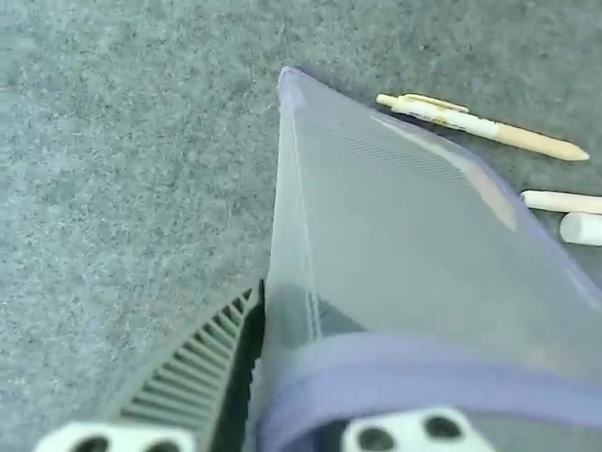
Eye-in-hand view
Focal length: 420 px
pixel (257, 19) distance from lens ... 0.25 metres
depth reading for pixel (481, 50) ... 0.27 metres
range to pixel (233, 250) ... 0.25 metres
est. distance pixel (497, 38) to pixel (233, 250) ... 0.21 metres
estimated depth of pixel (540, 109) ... 0.27 metres
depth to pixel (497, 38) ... 0.27 metres
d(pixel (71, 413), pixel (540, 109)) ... 0.34 metres
